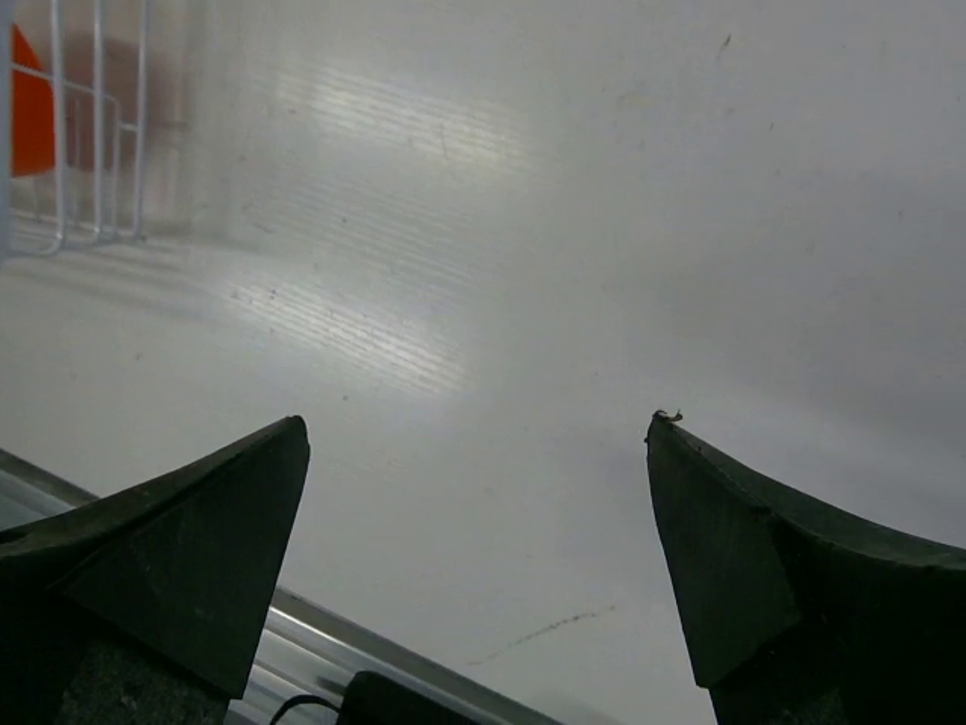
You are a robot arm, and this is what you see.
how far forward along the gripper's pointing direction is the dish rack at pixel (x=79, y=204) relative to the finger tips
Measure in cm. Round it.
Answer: Along the tool axis, the dish rack at pixel (x=79, y=204) sits beyond the tool tip by 23cm.
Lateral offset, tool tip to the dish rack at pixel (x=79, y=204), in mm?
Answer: In the left-right direction, the dish rack at pixel (x=79, y=204) is displaced from the claw by 259mm left.
